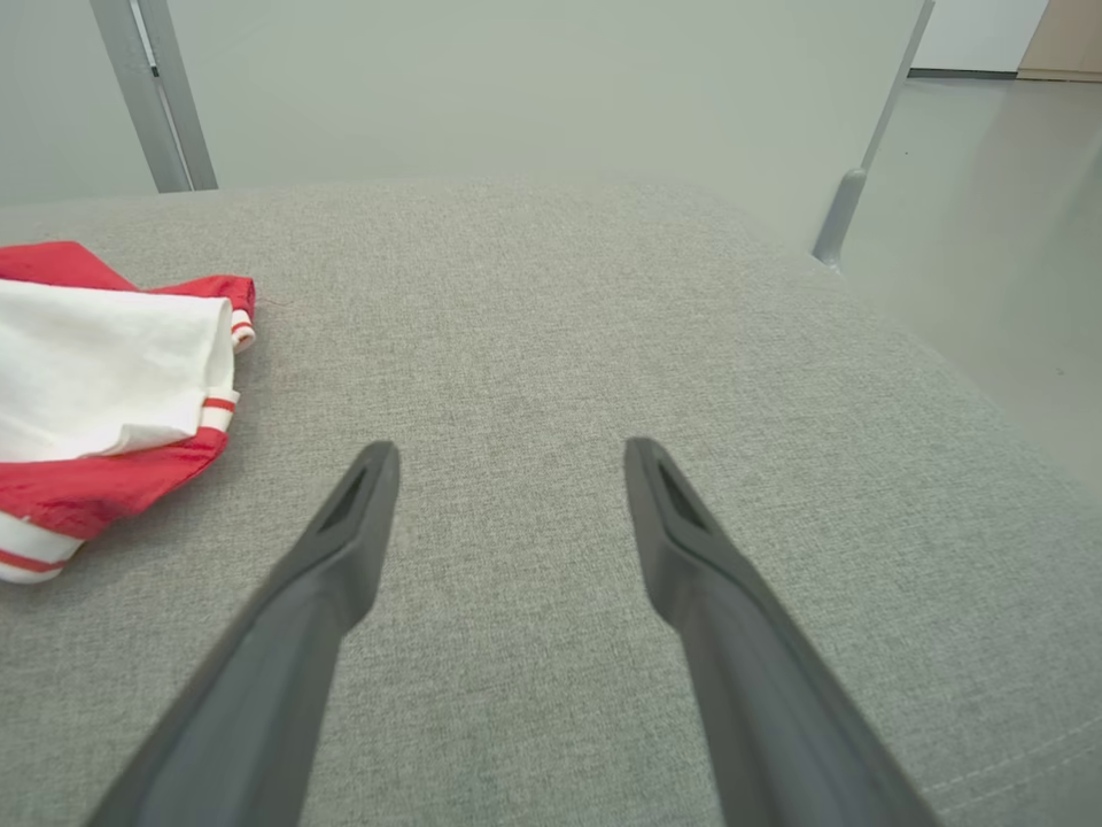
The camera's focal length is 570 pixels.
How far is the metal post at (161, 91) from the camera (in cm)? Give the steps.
Physical size ~ 7.7 cm
Edges: (125, 102), (188, 84)
Apparent size = sqrt((188 - 125)**2 + (102 - 84)**2) = 66 px
Distance from the camera = focal length * physical size / apparent size = 570 * 7.7 / 66 = 66.5 cm
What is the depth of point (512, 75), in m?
0.70
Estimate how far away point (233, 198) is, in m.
0.41
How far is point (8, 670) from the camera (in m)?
0.16
